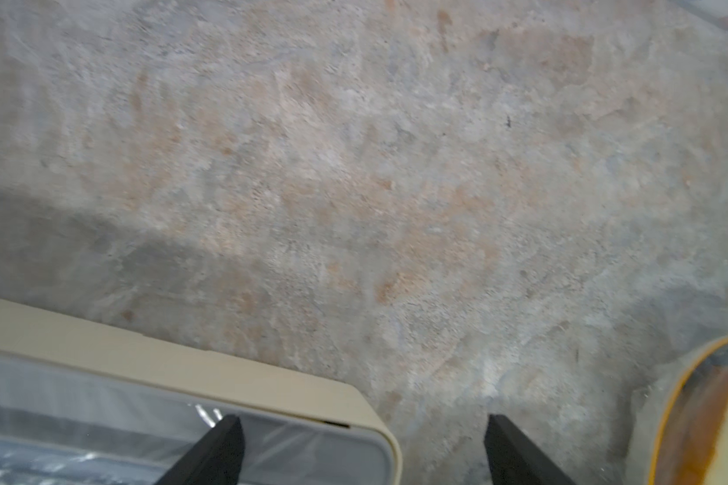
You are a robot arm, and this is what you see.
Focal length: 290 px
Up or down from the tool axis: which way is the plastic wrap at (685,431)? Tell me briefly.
The gripper should go down.
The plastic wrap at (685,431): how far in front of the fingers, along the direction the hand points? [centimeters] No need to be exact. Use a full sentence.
The gripper's remaining advance to be level with the plastic wrap at (685,431) is 7 cm.
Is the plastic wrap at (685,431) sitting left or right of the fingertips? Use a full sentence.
Relative to the gripper, the plastic wrap at (685,431) is on the right.
